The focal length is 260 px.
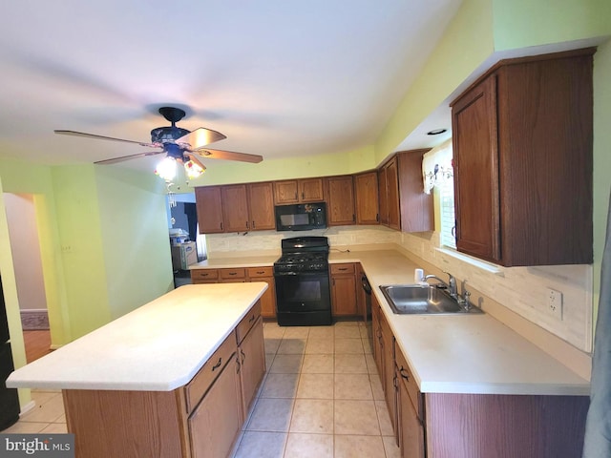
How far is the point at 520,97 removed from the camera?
0.92 metres

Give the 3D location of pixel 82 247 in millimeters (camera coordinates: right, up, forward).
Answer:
(-2891, -241, 3348)

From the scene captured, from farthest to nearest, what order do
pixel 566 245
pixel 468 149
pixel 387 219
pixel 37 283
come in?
pixel 37 283, pixel 387 219, pixel 468 149, pixel 566 245

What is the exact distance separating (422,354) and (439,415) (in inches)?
8.8

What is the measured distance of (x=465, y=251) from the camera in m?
1.23

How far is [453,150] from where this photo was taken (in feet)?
4.15

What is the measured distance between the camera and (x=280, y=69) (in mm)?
1426

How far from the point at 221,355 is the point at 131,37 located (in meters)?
1.66

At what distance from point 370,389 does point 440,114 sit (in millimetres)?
2168

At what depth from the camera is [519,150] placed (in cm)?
94

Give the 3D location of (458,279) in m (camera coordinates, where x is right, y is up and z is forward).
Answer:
(1.12, -0.37, 1.89)

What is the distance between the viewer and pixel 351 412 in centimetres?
197

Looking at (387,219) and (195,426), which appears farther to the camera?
(387,219)

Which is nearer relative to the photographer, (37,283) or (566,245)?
(566,245)

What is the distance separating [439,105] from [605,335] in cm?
115

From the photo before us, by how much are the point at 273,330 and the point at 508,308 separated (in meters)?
2.73

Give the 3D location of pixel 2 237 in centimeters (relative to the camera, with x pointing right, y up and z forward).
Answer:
(-254, -7, 216)

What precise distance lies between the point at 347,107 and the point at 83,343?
2304 mm

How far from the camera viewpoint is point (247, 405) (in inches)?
75.6

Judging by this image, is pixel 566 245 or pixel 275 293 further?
pixel 275 293

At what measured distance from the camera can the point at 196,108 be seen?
1.84 m

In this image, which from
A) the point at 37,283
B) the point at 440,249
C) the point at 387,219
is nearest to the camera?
the point at 440,249

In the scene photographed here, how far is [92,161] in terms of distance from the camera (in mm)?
3188
